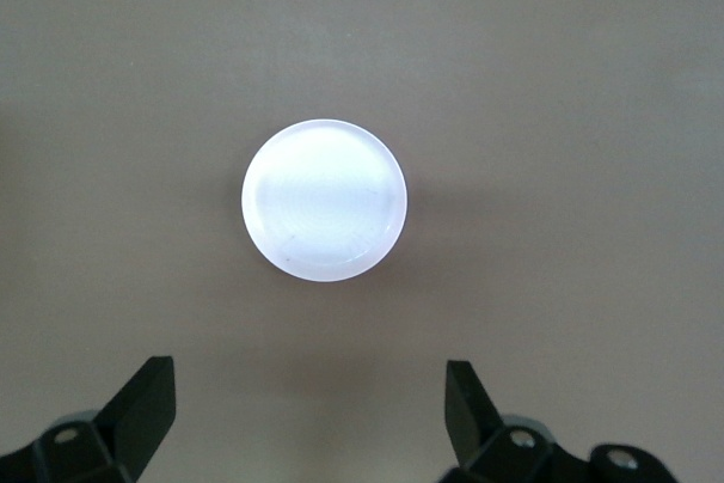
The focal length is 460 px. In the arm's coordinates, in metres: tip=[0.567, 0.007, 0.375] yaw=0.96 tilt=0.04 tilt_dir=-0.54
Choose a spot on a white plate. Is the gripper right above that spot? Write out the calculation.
White plate: at (324, 201)
Spot straight below the gripper: (331, 203)
Offset right in the picture ≈ -0.008 m
Offset up in the picture ≈ 0.002 m
Picture right, in the arm's axes = (cos(yaw), sin(yaw)) = (cos(0.96), sin(0.96)) = (0.574, 0.819)
Picture up, in the arm's axes = (-sin(yaw), cos(yaw)) = (-0.819, 0.574)
Move = offset right · picture right + offset up · picture up = -0.008 · (0.574, 0.819) + 0.002 · (-0.819, 0.574) = (-0.006, -0.005) m
Goal = tip + move = (0.567, 0.007) + (-0.006, -0.005) = (0.561, 0.002) m
Distance to move = √((-0.006)² + (-0.005)²) = 0.008 m
Lined up (within 0.02 m)? 0.008 < 0.02, so yes
